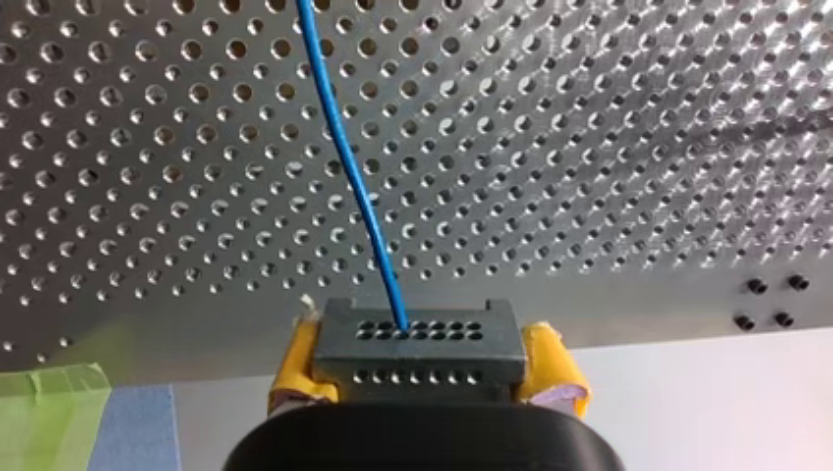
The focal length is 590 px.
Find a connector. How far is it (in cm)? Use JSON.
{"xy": [413, 340], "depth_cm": 12.0}
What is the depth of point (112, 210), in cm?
30.5
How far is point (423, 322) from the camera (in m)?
0.124
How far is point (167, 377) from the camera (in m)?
0.364
